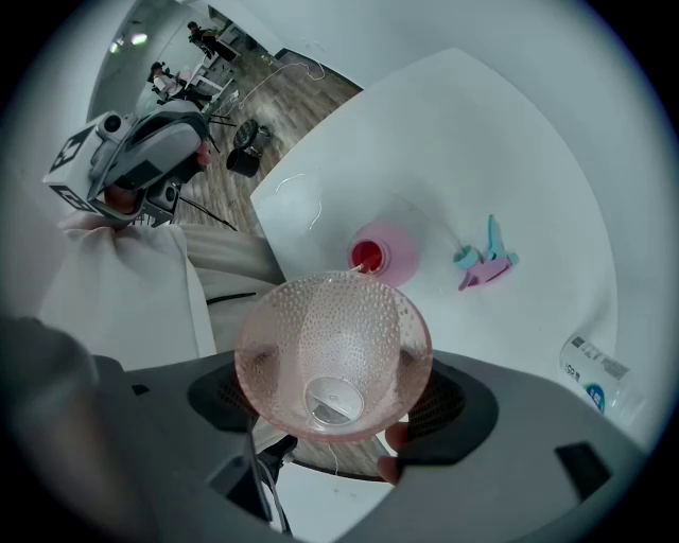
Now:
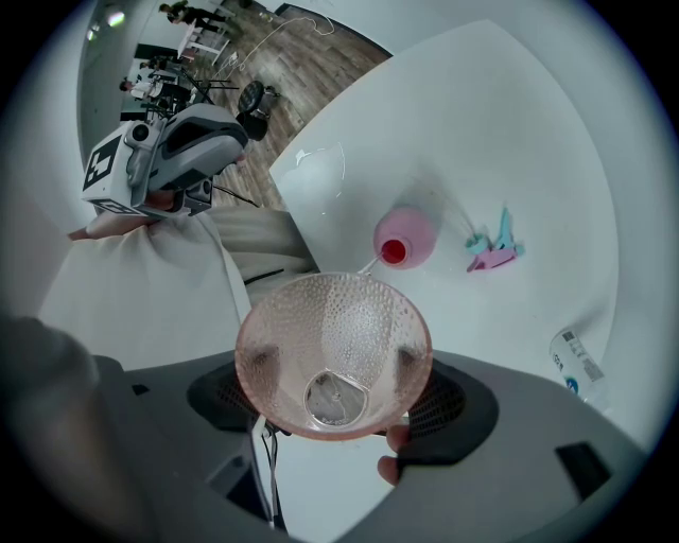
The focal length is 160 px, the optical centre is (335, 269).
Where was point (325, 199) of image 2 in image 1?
[303, 223]
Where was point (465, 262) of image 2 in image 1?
[455, 280]
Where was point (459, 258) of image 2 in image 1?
[449, 276]
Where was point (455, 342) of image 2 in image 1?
hidden
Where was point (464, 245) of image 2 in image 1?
[451, 260]
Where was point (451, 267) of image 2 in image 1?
[441, 289]
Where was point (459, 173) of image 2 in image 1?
[438, 186]
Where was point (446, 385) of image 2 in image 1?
on the gripper
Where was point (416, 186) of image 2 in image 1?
[395, 203]
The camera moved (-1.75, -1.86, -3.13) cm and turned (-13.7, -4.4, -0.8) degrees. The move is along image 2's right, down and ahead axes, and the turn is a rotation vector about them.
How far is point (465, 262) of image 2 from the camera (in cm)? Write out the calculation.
Match in image 1: (455, 280)
Lens distortion: too large to triangulate
Depth by eye ≈ 21.3 cm
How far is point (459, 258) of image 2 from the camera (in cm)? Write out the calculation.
Match in image 1: (449, 276)
Lens distortion: too large to triangulate
Depth by eye ≈ 21.6 cm
